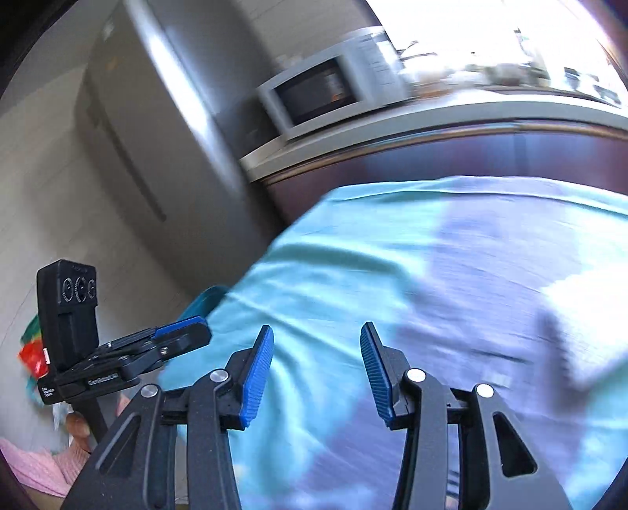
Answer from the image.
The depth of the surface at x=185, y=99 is 492 millimeters.
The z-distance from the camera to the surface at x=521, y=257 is 160 millimeters.
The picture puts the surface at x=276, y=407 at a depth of 168 millimeters.
